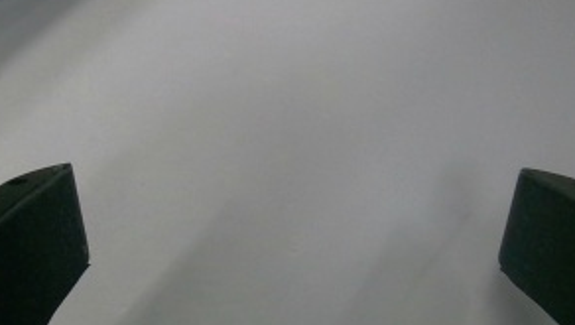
[INFO] the spot at (x=182, y=284) distance from lens (millimetres): 116
[INFO] the spot at (x=81, y=79) depth estimate (millimetres): 155
[INFO] the spot at (x=516, y=150) z-depth (millimetres): 125
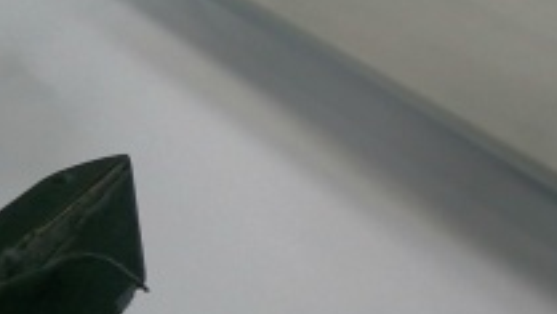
[INFO] the spot at (x=78, y=73) distance from lens (millimetres): 356
[INFO] the spot at (x=251, y=291) depth estimate (millimetres): 248
[INFO] the spot at (x=390, y=150) z-depth (millimetres): 273
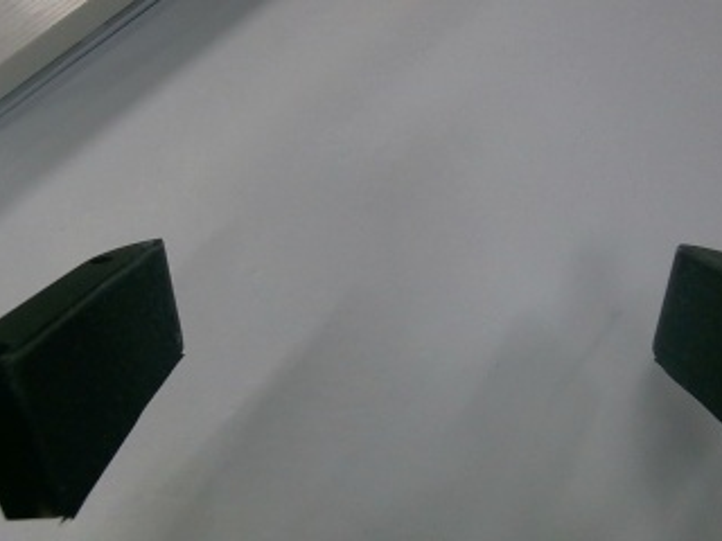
[INFO] the spot at (x=5, y=183) distance from lens (millimetres): 171
[INFO] the spot at (x=580, y=73) depth estimate (millimetres): 149
[INFO] the spot at (x=330, y=460) z-depth (millimetres): 113
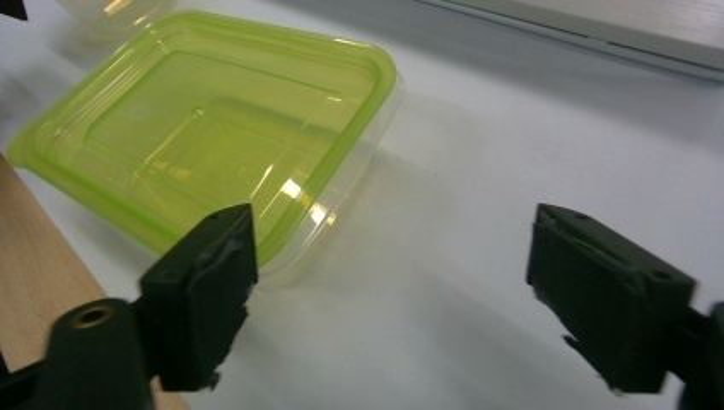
[INFO] the spot at (x=168, y=216) distance from lens (millimetres): 192
[INFO] the spot at (x=89, y=294) depth estimate (millimetres): 180
[INFO] the spot at (x=321, y=330) z-depth (millimetres): 148
